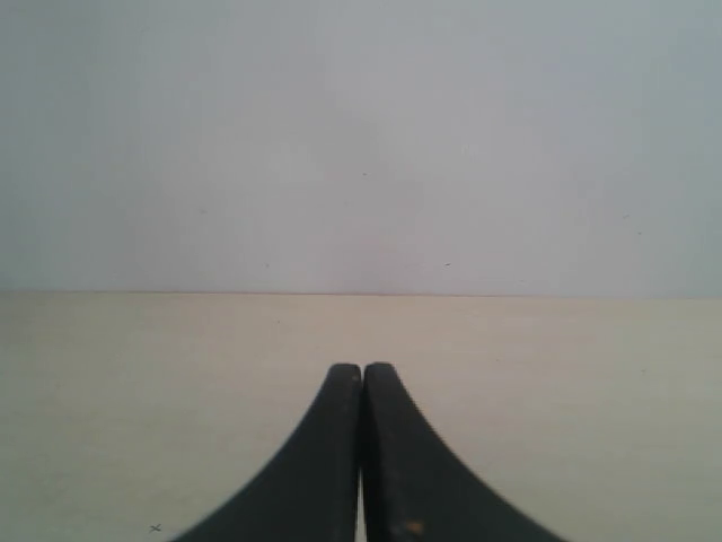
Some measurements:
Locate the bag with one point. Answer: I don't see any bag in this image.
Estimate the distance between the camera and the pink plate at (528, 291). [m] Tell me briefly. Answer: No pink plate in view, so I can't say.
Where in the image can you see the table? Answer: (564, 395)
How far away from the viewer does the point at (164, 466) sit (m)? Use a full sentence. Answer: The point at (164, 466) has a depth from the camera of 0.485 meters.
